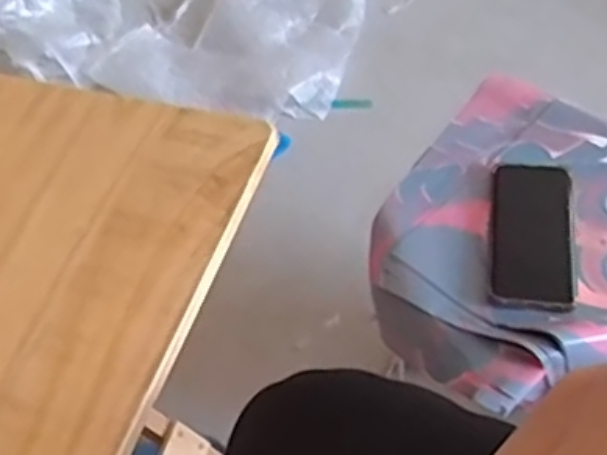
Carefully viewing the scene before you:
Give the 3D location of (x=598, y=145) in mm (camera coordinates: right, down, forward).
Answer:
(290, -81, 843)

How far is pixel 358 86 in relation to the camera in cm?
147.8

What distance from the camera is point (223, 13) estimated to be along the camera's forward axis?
1.61 metres

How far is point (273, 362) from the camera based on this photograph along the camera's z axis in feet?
3.94

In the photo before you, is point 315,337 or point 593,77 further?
point 593,77

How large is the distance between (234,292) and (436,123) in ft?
1.67

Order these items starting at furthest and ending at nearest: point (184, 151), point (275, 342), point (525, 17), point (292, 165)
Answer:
point (525, 17) → point (292, 165) → point (275, 342) → point (184, 151)

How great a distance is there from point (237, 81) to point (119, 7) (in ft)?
1.13

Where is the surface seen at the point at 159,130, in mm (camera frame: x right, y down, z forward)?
(-130, -88, 793)

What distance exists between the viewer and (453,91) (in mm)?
1534

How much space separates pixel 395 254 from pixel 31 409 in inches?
13.46

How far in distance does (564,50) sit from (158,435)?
3.046 ft

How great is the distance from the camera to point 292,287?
1.26m

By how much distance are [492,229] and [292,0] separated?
3.012 ft

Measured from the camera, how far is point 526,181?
819 millimetres

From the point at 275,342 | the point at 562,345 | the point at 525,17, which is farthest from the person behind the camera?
the point at 525,17

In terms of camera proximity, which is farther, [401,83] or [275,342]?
[401,83]

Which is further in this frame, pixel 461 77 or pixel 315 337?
pixel 461 77

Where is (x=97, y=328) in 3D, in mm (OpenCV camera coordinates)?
(-161, 79, 686)

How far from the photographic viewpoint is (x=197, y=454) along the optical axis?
3.551 ft

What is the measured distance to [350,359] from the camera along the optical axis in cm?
121.6

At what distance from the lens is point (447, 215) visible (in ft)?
2.68

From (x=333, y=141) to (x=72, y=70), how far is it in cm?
47.5
